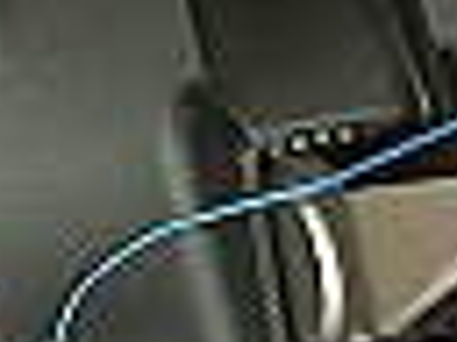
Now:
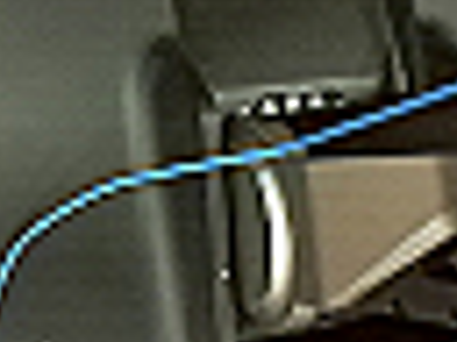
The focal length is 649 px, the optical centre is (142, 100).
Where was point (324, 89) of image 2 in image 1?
[352, 119]
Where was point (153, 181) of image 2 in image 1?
[198, 224]
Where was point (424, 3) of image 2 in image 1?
[439, 30]
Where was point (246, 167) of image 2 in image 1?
[288, 202]
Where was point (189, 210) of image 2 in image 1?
[235, 249]
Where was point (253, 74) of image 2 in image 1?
[282, 112]
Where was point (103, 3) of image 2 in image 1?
[134, 57]
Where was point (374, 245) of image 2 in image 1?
[423, 269]
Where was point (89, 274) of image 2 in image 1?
[143, 320]
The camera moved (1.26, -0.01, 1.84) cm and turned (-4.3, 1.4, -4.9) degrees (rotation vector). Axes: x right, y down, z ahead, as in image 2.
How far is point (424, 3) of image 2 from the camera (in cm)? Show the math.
In image 1: (439, 30)
Lens distortion: small
With the camera's turn undone = (439, 30) rotated by (4.3, -1.4, 4.9) degrees = (430, 6)
Disparity in x = 430 − 424 = 6 px, too small to triangulate
Estimated depth ≈ 49.6 cm
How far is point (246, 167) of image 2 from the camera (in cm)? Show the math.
In image 1: (288, 202)
Lens distortion: small
With the camera's turn undone = (288, 202) rotated by (4.3, -1.4, 4.9) degrees = (263, 163)
Disparity in x = 263 − 246 = 17 px
Pixels from centre = 263 − 142 = 121 px
Depth = (focal length × move right − pixels from centre × move ahead) ÷ disparity = (649 × 1.26 − 121 × 1.84) ÷ 17 = (817.74 − 222.64) ÷ 17 = 595.1 ÷ 17 = 35.0 cm
